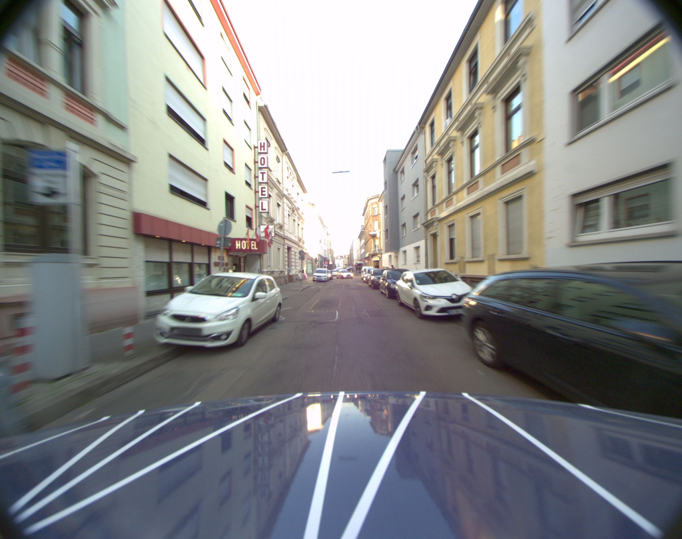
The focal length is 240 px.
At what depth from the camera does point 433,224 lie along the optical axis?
15.6 meters

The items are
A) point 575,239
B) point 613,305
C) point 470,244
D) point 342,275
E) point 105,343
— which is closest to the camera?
point 613,305

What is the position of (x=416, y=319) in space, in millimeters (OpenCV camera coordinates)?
(2386, 1511, 7718)

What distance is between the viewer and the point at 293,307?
10839 millimetres

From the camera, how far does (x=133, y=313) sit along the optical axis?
671 cm

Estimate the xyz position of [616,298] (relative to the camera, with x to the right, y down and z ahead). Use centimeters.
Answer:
(238, 23, 208)

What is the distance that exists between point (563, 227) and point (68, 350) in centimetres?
1050

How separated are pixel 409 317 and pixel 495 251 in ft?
15.3

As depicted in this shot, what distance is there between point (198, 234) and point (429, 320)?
29.4ft

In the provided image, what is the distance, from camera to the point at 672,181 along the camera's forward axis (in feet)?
14.4

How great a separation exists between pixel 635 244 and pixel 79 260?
12154 mm

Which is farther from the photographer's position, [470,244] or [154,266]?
[470,244]

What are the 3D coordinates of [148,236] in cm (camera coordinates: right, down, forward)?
(-566, -103, 700)

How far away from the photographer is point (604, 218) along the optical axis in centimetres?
562

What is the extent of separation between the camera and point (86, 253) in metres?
5.68

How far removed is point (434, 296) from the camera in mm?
6813

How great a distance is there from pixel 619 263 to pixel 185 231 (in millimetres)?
12257

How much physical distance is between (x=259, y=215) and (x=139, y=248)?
10.7m

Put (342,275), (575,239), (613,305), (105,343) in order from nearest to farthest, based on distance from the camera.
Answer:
(613,305) < (105,343) < (575,239) < (342,275)

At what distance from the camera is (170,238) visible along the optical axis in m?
7.88

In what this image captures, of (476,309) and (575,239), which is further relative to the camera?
(575,239)

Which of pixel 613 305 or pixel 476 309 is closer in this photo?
pixel 613 305

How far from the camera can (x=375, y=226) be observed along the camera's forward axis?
51270mm
